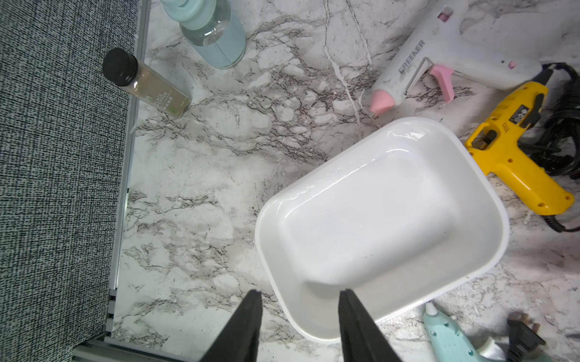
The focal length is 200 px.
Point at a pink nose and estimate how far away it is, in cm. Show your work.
Location: (383, 102)
Opposite edges: (373, 91), (385, 111)
Apparent span = √((385 − 373)² + (111 − 91)²) = 23 px
Physical span ≈ 2.8 cm
Depth = focal length × physical span ÷ apparent span = 200 × 2.8 ÷ 23 = 24.3 cm
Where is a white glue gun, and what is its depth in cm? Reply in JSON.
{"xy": [433, 48], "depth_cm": 24.9}
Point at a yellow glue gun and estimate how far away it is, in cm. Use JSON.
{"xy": [496, 152], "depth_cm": 22.2}
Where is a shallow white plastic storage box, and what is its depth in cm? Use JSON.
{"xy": [391, 224], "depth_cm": 26.1}
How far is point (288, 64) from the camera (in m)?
0.31
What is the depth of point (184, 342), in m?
0.31
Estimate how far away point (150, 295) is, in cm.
33.2
